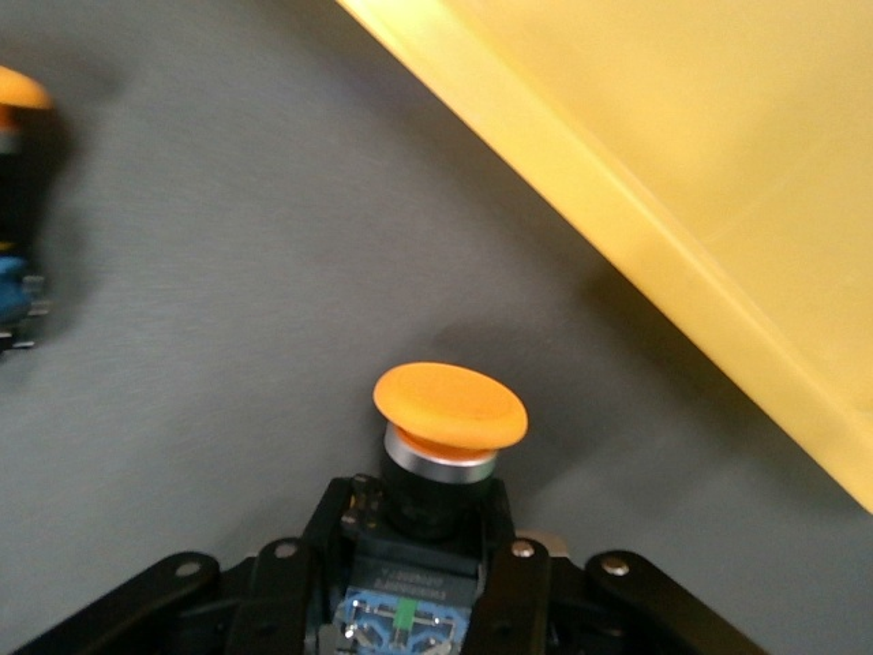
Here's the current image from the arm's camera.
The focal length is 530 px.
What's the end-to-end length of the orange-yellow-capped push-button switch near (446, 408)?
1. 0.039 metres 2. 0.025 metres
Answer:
1.
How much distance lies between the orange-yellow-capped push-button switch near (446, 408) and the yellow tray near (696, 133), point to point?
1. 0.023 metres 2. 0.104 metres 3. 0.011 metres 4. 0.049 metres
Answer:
2.
